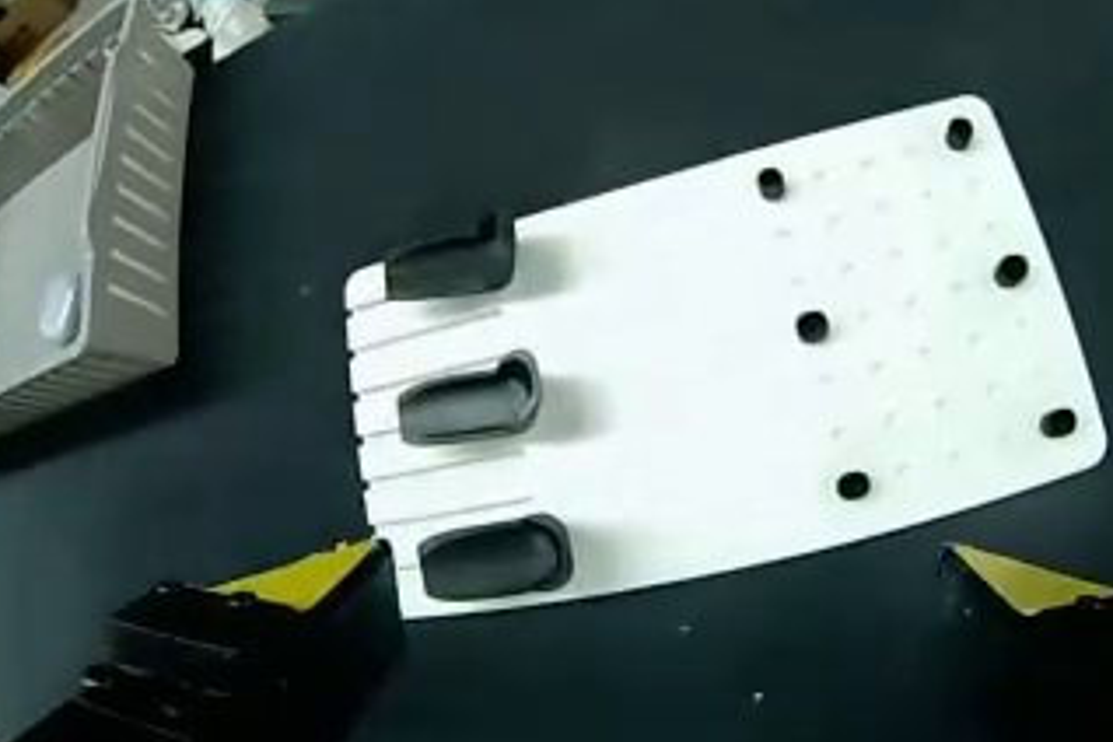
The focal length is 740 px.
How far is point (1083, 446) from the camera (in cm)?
24.2
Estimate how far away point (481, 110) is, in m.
0.35
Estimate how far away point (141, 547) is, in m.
0.33
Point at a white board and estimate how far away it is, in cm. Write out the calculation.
Position in the image: (694, 439)
Endpoints: (657, 179), (759, 561)
Apparent span = sqrt((759 - 657)**2 + (561 - 179)**2) = 395 px
Physical span ~ 15.9 cm
Distance from the camera = focal length * physical span / apparent span = 740 * 15.9 / 395 = 29.8 cm
